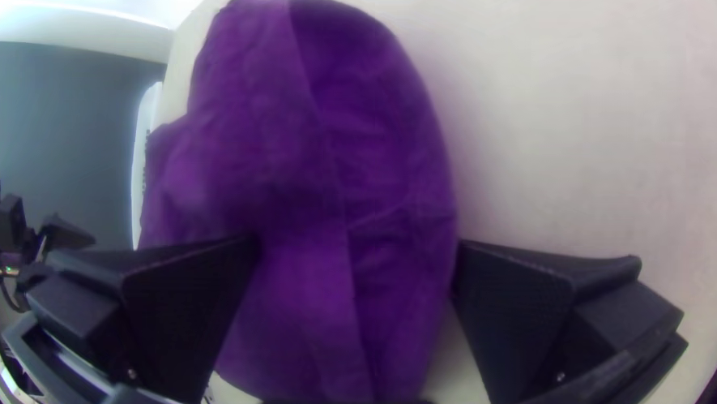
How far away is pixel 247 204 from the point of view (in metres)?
0.10

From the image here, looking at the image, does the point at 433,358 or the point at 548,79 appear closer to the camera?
the point at 548,79

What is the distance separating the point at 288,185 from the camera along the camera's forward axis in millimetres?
95

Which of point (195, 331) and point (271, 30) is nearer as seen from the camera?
point (195, 331)

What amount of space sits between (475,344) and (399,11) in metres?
0.16

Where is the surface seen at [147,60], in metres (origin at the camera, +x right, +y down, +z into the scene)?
(-1.110, -0.705, 0.996)

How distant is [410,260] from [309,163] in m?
0.05

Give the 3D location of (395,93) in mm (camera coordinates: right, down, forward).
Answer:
(14, -39, 94)

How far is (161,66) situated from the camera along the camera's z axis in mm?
1075

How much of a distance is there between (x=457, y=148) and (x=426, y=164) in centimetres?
2.9

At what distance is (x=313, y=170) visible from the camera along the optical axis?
0.306 ft

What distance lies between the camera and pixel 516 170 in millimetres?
99

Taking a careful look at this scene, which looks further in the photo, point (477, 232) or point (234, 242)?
point (477, 232)

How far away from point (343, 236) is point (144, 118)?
3.222ft

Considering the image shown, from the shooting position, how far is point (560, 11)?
7.6 cm

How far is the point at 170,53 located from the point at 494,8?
2.099 ft

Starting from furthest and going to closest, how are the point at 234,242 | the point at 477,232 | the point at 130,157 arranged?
the point at 130,157 > the point at 477,232 > the point at 234,242

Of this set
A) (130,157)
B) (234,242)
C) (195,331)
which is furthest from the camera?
(130,157)

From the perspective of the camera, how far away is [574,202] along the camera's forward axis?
3.34 inches

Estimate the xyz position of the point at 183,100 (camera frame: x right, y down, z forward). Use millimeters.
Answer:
(-264, -147, 338)

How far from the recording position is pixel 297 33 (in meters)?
0.09

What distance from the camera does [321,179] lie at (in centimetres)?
9.4

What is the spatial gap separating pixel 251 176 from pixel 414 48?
3.91 inches
